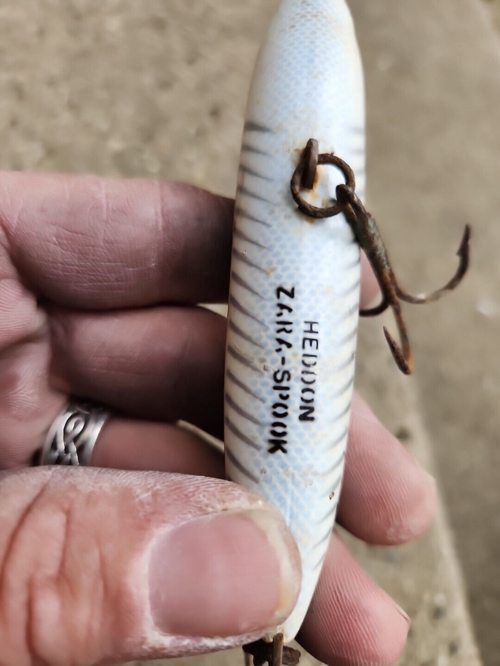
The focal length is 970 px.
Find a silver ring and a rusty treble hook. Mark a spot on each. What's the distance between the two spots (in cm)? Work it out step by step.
Silver ring: at (73, 435), depth ≈ 18.9 cm
Rusty treble hook: at (372, 249), depth ≈ 15.0 cm
Offset across the image ≈ 6.3 cm
Depth offset = 18.9 − 15.0 = 3.9 cm
Total distance = √(offset across the image² + depth offset²) = √(6.3² + 3.9²) = 7.4 cm
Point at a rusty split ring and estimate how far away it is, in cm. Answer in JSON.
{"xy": [305, 180], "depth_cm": 14.4}
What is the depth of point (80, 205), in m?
0.174
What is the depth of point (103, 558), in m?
0.134
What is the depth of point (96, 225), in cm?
17.4
